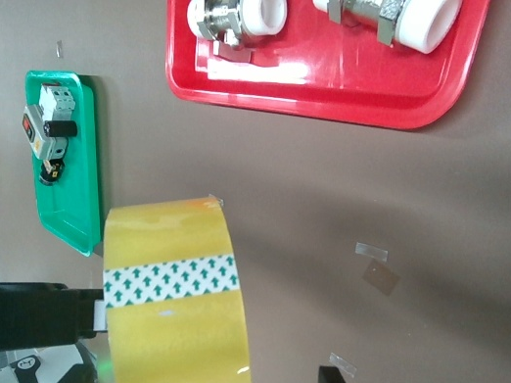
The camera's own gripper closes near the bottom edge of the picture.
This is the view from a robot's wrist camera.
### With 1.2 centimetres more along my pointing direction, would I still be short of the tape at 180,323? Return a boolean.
True

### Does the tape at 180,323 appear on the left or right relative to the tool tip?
Left, that's it.

